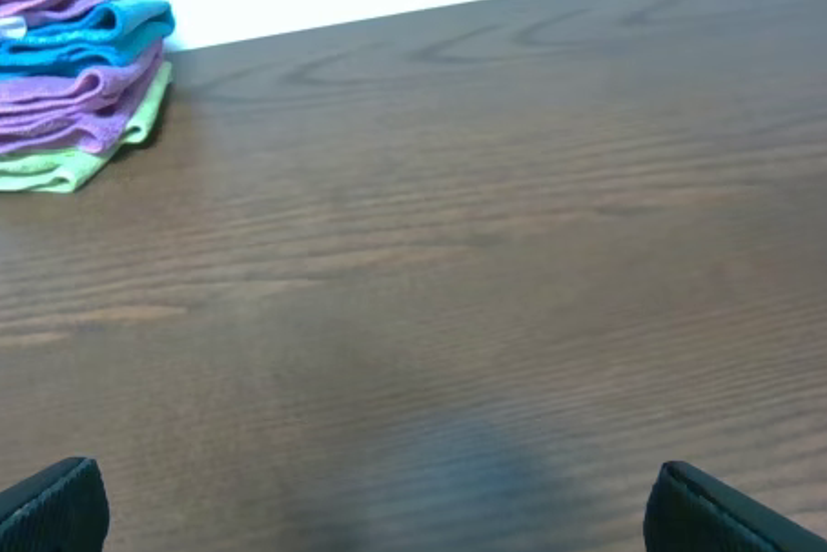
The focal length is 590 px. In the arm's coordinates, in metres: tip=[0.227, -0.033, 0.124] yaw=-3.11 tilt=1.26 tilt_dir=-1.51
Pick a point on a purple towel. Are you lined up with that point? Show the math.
Purple towel: pixel (40, 113)
Spot straight below the gripper: below the picture
Gap right in the picture ≈ -0.231 m
Gap up in the picture ≈ 0.317 m
Picture right, in the arm's axes = (cos(yaw), sin(yaw)) = (cos(-3.11), sin(-3.11)) = (-1.000, -0.032)
Picture up, in the arm's axes = (-sin(yaw), cos(yaw)) = (0.032, -1.000)
Move = gap right × picture right + gap up × picture up = -0.231 × (-1.000, -0.032) + 0.317 × (0.032, -1.000) = (0.241, -0.310) m
New position = tip + move = (0.227, -0.033) + (0.241, -0.310) = (0.468, -0.343) m
Distance to move = √(0.241² + (-0.310)²) = 0.393 m
Lined up (within 0.02 m)? 0.393 ≥ 0.02, so no
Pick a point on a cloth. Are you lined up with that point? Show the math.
Cloth: pixel (57, 170)
Spot straight below the gripper: below the picture
Gap right in the picture ≈ -0.228 m
Gap up in the picture ≈ 0.298 m
Picture right, in the arm's axes = (cos(yaw), sin(yaw)) = (cos(-3.11), sin(-3.11)) = (-1.000, -0.032)
Picture up, in the arm's axes = (-sin(yaw), cos(yaw)) = (0.032, -1.000)
Move = gap right × picture right + gap up × picture up = -0.228 × (-1.000, -0.032) + 0.298 × (0.032, -1.000) = (0.238, -0.291) m
New position = tip + move = (0.227, -0.033) + (0.238, -0.291) = (0.465, -0.324) m
Distance to move = √(0.238² + (-0.291)²) = 0.376 m
Lined up (within 0.02 m)? 0.376 ≥ 0.02, so no
